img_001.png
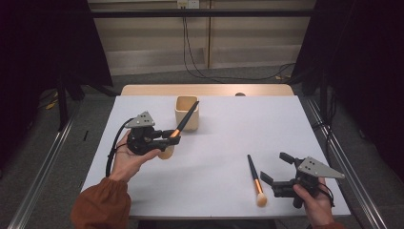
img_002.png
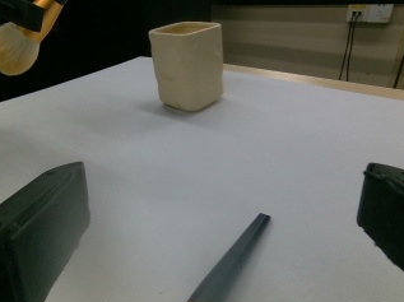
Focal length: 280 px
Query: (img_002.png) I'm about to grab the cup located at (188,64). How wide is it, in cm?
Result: For the cup located at (188,64), the width is 9.5cm.
